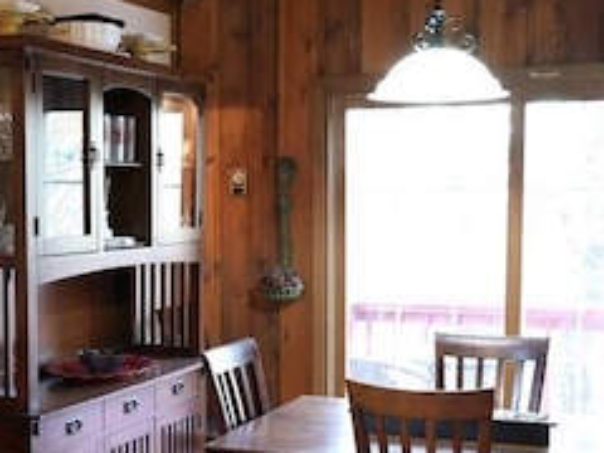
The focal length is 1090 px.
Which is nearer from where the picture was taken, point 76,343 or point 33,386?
point 33,386

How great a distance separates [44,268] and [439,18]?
4.92 ft

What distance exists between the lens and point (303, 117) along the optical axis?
5.07 m

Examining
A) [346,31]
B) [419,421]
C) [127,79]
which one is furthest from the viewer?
[346,31]

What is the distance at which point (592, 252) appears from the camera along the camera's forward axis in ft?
15.4

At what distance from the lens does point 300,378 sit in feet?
16.8

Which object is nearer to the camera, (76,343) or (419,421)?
(419,421)

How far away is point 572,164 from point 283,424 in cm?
189

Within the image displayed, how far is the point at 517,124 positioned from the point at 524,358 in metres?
1.17

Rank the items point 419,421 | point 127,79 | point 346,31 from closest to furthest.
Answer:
point 419,421 < point 127,79 < point 346,31

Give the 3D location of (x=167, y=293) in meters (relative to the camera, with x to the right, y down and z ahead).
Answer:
(-0.58, 0.29, 4.66)

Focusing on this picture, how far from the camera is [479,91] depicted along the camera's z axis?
3.15 meters

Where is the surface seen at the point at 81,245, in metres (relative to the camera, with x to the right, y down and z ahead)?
(-0.78, 0.07, 3.82)

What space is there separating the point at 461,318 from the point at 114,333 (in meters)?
1.56

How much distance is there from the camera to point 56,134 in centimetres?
370

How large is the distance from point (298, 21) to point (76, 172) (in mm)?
1650

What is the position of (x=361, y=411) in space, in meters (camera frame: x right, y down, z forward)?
(0.16, 0.50, 2.94)

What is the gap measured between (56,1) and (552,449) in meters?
2.56

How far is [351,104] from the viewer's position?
5.03m

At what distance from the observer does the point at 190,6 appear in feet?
17.2

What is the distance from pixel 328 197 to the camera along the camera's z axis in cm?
505

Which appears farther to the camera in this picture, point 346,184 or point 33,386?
point 346,184

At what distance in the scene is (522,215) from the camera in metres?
4.77
